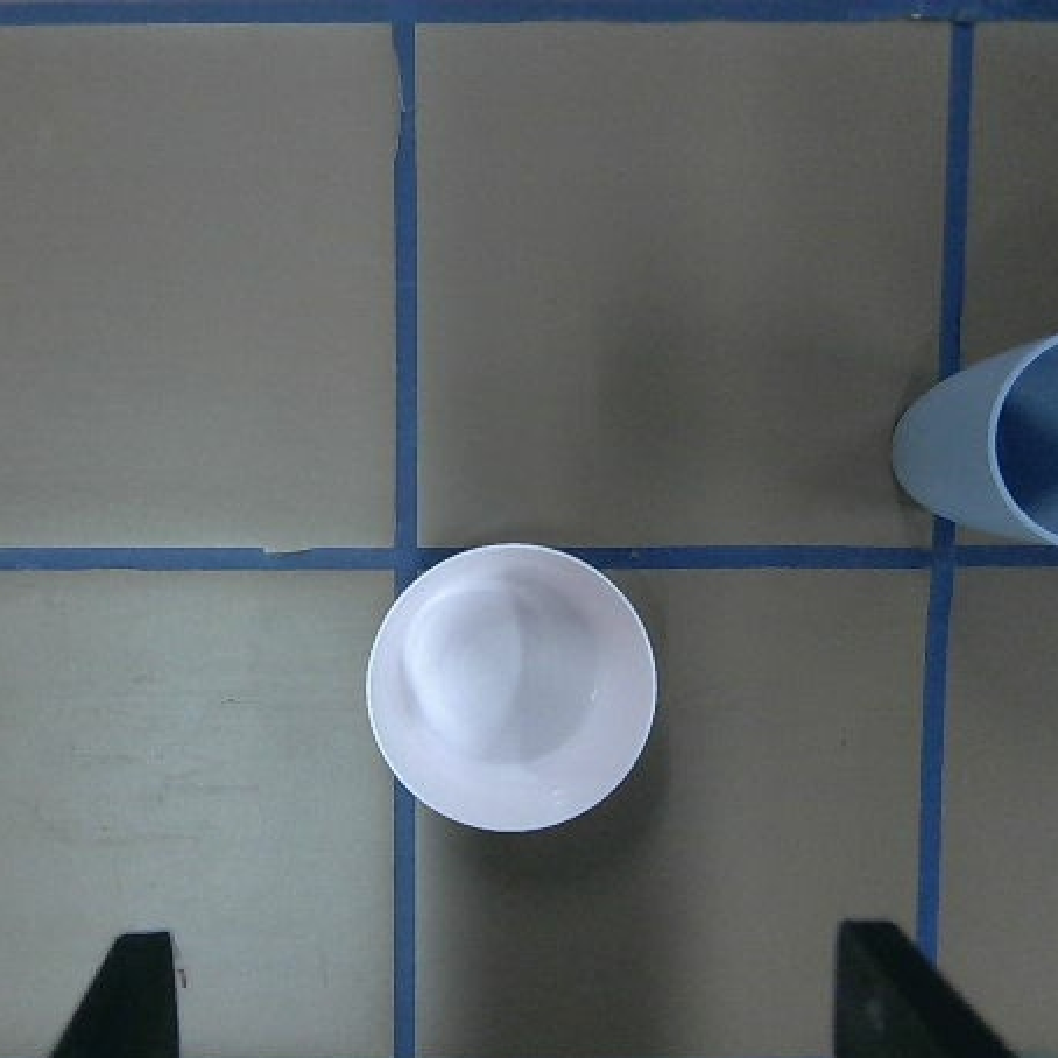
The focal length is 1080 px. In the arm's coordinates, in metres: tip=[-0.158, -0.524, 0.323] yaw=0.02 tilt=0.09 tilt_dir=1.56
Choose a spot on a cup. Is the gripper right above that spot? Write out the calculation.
Cup: at (1026, 448)
Going straight down, the gripper lands at: (446, 675)
Offset right in the image ~ 0.251 m
Offset up in the image ~ 0.094 m
Image right, in the arm's axes = (cos(yaw), sin(yaw)) = (cos(0.02), sin(0.02)) = (1.000, 0.020)
Image up, in the arm's axes = (-sin(yaw), cos(yaw)) = (-0.020, 1.000)
Move = offset right * image right + offset up * image up = 0.251 * (1.000, 0.020) + 0.094 * (-0.020, 1.000) = (0.249, 0.099) m
Target = tip + move = (-0.158, -0.524) + (0.249, 0.099) = (0.091, -0.425) m
Length of the move = sqrt(0.249**2 + 0.099**2) = 0.268 m
Lined up (within 0.02 m)? 0.268 >= 0.02, so no
